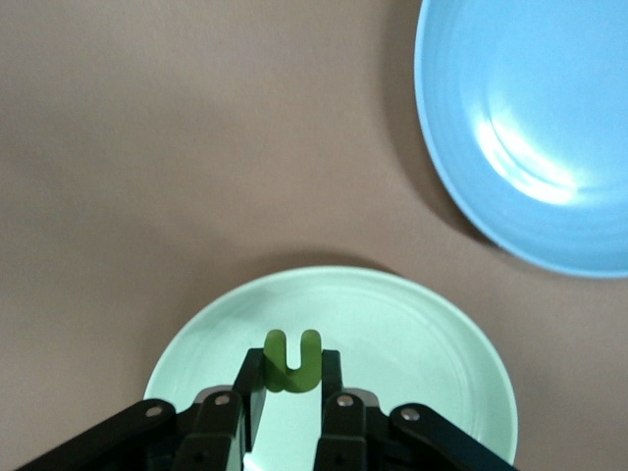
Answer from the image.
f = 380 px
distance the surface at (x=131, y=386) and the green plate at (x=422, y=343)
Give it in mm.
approximately 167 millimetres
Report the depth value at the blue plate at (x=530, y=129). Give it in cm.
approximately 19.1 centimetres
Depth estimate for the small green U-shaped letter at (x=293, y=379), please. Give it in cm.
approximately 14.8 centimetres
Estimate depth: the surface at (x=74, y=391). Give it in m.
approximately 0.217 metres
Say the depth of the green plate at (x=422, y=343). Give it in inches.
approximately 8.3 inches
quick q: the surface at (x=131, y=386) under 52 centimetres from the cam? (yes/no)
yes
